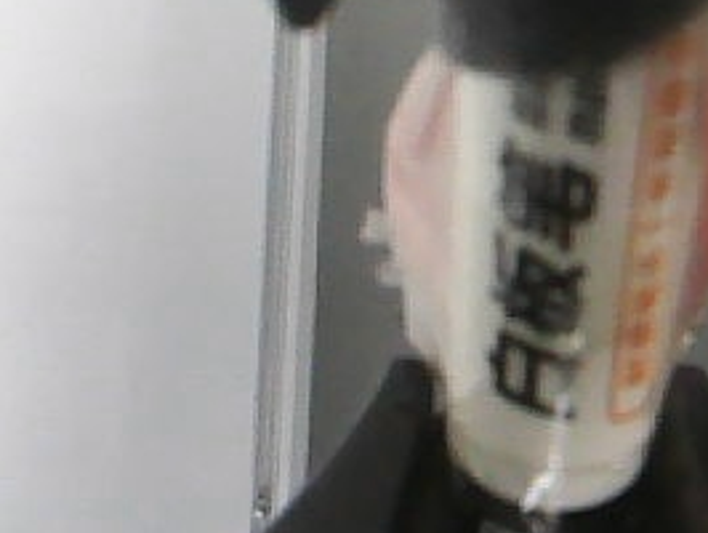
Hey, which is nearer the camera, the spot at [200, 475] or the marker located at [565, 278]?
The marker located at [565, 278]
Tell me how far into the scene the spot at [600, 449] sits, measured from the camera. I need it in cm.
Approx. 8.6 centimeters
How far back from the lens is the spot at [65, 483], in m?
Approx. 0.276 meters
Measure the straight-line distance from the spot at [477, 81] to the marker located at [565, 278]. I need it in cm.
Approx. 1.3 centimeters
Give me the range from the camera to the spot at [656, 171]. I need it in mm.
Approx. 74 millimeters
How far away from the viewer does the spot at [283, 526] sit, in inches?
Approx. 3.4 inches
